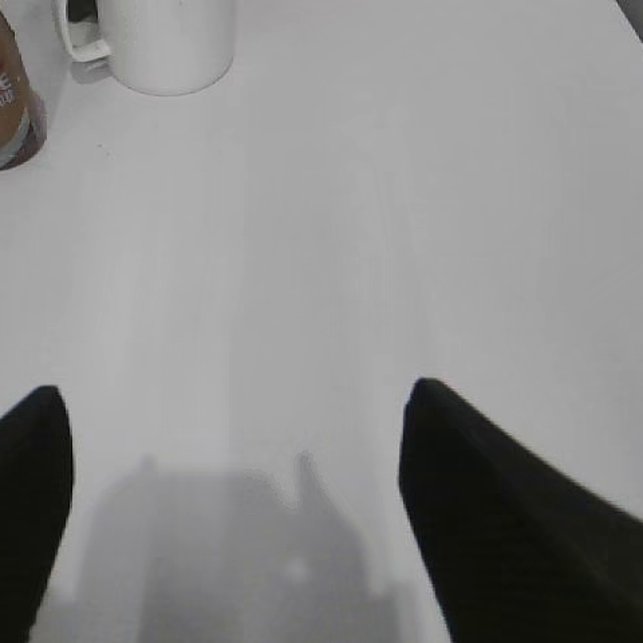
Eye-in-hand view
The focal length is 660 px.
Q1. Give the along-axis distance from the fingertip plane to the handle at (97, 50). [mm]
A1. Along the tool axis, the handle at (97, 50) sits beyond the tool tip by 337 millimetres.

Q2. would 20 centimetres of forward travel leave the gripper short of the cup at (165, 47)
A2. Yes.

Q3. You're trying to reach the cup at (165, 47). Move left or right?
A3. Horizontally, the cup at (165, 47) is offset from the gripper to the left.

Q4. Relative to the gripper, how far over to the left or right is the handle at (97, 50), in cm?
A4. The TCP must translate sideways to align with the handle at (97, 50), by 8.2 centimetres to the left.

